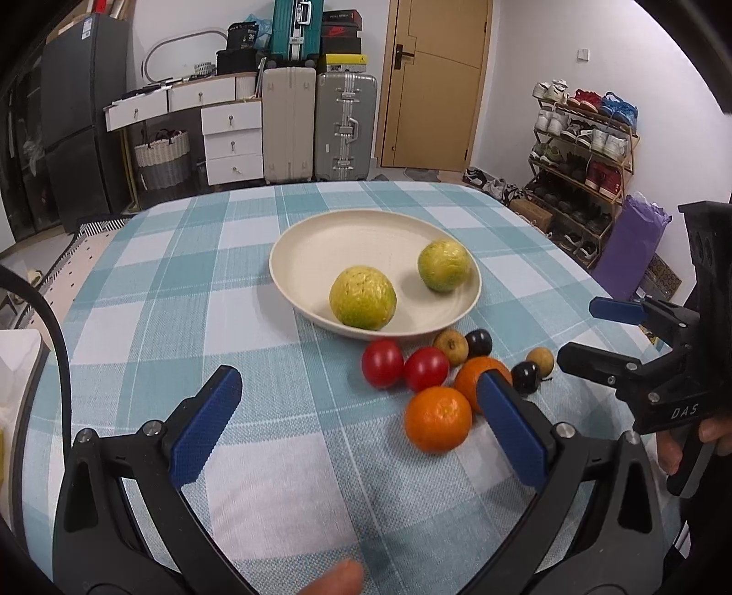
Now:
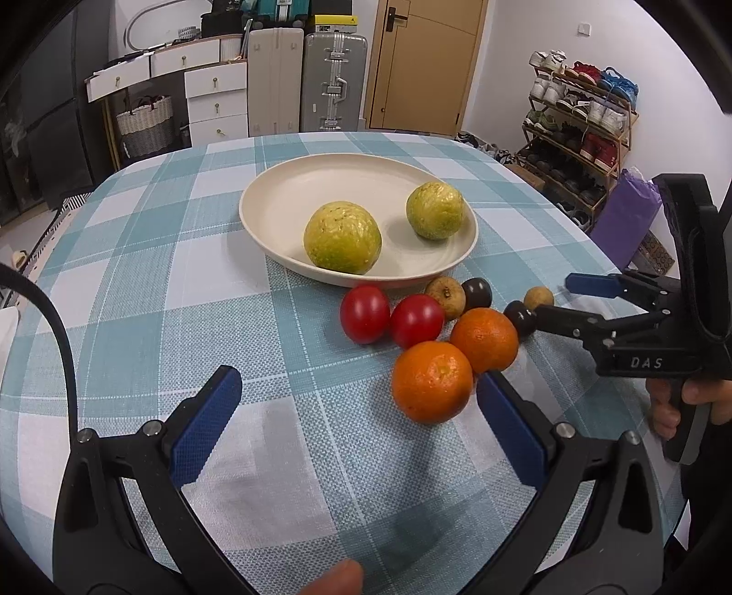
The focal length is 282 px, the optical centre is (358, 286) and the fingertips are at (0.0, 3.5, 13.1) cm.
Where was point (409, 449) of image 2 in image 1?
[418, 474]
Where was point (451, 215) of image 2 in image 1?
[457, 268]
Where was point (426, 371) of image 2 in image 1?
[432, 411]
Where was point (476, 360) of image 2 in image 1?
[476, 402]
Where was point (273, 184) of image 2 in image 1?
[298, 240]
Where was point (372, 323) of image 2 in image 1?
[389, 372]
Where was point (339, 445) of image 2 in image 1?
[361, 471]
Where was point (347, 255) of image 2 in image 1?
[368, 313]
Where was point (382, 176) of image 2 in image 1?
[395, 231]
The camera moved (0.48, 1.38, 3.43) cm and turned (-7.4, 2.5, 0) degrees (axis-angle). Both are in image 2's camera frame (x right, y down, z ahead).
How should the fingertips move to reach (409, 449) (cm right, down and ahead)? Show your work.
Match in image 1: (418, 474)
Lens distortion: too large to triangulate
Depth by eye ≈ 13.6 cm
Right of the camera ≈ 2.8 cm
Down from the camera ≈ 9.1 cm
Offset = (right, down, depth) - fingertips = (2.8, 9.1, 13.6) - (0.0, 3.5, 13.1) = (2.8, 5.6, 0.5) cm
Between the fingers? no
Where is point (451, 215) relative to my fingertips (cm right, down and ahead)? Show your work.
Match in image 1: (457, 268)
Lens distortion: too large to triangulate
Depth by eye ≈ 22.8 cm
Right of the camera ≈ 8.0 cm
Down from the camera ≈ -6.1 cm
Offset = (right, down, depth) - fingertips = (8.0, -6.1, 22.8) - (0.0, 3.5, 13.1) = (8.0, -9.6, 9.7) cm
Between the fingers? no
